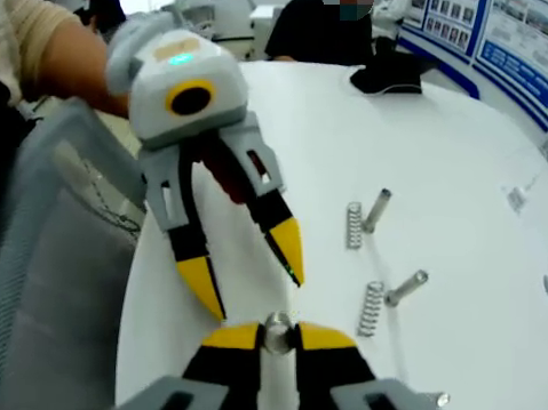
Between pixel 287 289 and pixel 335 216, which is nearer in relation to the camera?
pixel 287 289

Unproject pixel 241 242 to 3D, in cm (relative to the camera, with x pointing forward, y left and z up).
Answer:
(23.5, 3.2, -3.7)

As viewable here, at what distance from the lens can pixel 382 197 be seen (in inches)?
8.02

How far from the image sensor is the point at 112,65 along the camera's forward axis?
0.308ft

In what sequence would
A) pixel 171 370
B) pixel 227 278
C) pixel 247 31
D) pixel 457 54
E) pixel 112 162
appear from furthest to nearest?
pixel 247 31 > pixel 457 54 > pixel 112 162 > pixel 227 278 > pixel 171 370

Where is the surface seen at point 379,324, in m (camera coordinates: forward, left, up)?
(0.182, -0.094, -0.107)

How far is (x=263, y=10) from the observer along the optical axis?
1.79 metres

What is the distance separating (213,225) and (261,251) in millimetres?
60

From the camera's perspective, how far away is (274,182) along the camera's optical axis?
6.40 inches

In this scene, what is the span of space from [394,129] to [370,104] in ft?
0.31

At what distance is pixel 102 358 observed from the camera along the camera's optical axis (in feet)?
0.58

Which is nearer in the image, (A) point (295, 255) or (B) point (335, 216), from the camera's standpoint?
(A) point (295, 255)

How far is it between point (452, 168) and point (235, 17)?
162.70 inches

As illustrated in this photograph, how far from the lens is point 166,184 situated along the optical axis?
15.1 cm

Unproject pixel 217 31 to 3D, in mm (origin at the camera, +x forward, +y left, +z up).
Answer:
(3202, 955, 2922)

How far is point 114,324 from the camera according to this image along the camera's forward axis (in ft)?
0.71

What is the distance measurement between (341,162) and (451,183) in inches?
7.30

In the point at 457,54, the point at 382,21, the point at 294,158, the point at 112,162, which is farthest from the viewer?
the point at 457,54

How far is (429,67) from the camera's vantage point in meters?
0.45

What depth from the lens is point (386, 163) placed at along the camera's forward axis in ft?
1.04

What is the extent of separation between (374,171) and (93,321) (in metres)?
0.40

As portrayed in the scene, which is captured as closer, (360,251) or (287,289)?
(287,289)
